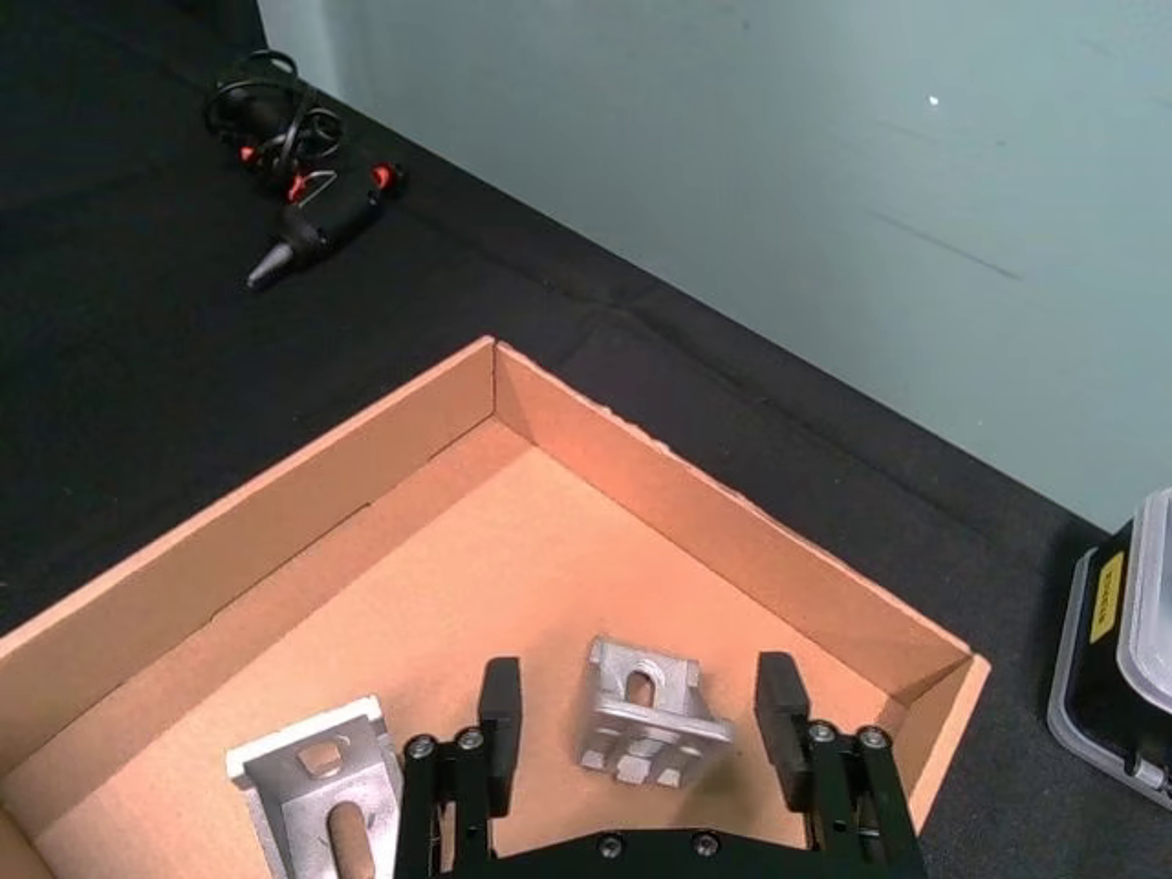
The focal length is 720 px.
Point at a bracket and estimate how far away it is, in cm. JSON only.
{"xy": [640, 711], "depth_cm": 18.1}
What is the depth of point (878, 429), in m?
0.323
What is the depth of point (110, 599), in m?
0.193
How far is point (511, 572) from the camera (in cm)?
25.2
